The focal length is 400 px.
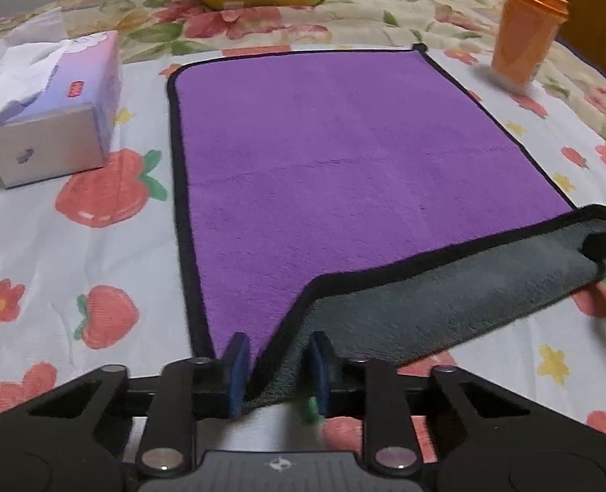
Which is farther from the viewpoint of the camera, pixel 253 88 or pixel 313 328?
pixel 253 88

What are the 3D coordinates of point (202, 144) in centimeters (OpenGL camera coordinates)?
(-7.2, 7.3, -27.2)

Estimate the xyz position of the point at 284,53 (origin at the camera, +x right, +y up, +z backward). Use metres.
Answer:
(-0.018, 0.205, -0.387)

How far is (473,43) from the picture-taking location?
54.7 centimetres

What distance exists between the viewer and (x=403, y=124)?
31.3 centimetres

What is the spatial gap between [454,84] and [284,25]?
27.4 centimetres

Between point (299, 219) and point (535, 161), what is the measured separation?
0.757ft

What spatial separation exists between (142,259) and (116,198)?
59mm

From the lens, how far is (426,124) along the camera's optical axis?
0.317m

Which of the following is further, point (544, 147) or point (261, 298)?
point (544, 147)

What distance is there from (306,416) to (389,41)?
1.692ft

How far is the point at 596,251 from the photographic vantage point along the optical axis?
0.691 ft

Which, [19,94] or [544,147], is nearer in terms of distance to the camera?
[19,94]

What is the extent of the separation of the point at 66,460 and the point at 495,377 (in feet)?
0.628

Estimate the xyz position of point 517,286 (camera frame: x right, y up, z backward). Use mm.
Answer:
(120, -22, -198)

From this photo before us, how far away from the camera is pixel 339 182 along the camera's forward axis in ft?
0.844

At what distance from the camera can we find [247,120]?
29.6 cm

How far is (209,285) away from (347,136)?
162mm

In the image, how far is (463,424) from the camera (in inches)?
2.68

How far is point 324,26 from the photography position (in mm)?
517

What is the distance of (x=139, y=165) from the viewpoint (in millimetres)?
258

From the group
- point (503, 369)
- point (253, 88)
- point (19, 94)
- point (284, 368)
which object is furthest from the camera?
point (253, 88)

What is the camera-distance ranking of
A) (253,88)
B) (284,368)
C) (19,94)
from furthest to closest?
(253,88) → (19,94) → (284,368)
